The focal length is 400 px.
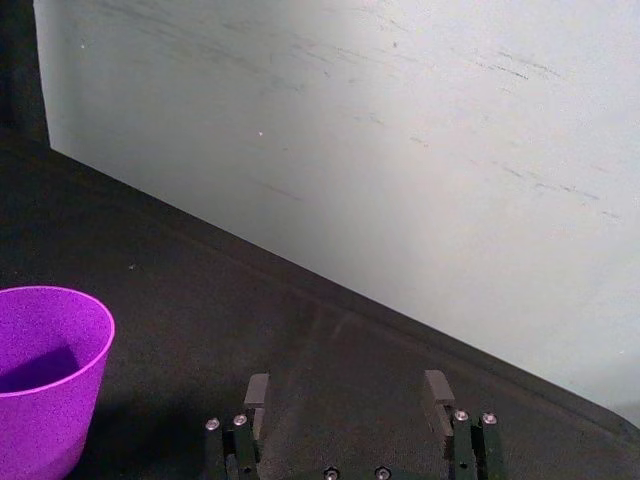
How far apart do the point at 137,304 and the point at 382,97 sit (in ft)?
1.596

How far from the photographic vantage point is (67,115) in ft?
2.781

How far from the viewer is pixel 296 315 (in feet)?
1.196

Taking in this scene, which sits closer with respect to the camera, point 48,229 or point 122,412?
point 122,412

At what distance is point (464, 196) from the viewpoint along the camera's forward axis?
641 mm

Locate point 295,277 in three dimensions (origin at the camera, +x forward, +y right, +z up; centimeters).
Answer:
(41.3, -2.5, -3.9)

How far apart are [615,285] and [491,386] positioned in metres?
0.409

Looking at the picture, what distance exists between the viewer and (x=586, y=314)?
25.47 inches

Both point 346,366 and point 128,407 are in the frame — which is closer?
point 128,407

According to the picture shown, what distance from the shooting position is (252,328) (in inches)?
13.20

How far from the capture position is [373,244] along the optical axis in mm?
723

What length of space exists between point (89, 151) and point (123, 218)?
578 mm

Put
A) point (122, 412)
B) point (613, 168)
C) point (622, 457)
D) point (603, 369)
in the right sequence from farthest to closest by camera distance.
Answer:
point (603, 369), point (613, 168), point (622, 457), point (122, 412)

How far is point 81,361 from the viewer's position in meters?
0.205

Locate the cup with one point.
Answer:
[46, 371]

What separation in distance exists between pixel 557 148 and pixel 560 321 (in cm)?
29.4

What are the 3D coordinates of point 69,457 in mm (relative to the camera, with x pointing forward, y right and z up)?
(192, -123, -107)

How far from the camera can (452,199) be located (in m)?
0.648
